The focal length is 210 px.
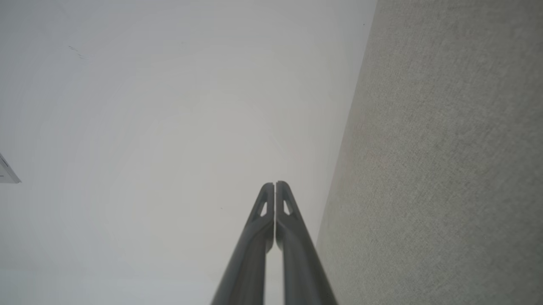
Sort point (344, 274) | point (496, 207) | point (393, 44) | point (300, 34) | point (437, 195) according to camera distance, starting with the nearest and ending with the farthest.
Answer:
1. point (496, 207)
2. point (437, 195)
3. point (393, 44)
4. point (344, 274)
5. point (300, 34)

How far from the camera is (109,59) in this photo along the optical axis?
43.9cm

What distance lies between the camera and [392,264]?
0.706ft

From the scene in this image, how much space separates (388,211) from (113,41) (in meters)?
0.585

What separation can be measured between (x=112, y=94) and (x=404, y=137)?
0.570 m

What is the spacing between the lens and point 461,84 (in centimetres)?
14.5

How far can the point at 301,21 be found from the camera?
0.447 meters

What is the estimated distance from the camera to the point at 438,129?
6.49 inches

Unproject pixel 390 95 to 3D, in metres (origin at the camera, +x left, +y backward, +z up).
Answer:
(-0.137, -0.236, 0.065)

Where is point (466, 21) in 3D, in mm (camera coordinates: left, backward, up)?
(-141, -141, 95)

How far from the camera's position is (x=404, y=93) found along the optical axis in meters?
0.211

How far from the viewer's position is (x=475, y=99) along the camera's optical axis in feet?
0.441

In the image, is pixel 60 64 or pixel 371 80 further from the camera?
pixel 60 64

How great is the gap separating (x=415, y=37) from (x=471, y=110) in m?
0.103

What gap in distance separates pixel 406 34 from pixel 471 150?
144 millimetres

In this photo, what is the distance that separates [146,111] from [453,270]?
57.8cm

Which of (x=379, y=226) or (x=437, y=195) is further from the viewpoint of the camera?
(x=379, y=226)

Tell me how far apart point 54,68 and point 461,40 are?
2.272 ft

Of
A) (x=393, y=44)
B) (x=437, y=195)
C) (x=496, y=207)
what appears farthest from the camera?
(x=393, y=44)

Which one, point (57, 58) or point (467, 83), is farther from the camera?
point (57, 58)

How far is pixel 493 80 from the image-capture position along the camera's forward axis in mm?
123

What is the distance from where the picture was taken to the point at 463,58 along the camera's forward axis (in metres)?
0.143

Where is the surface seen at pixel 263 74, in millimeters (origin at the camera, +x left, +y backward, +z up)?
(17, -486, 183)
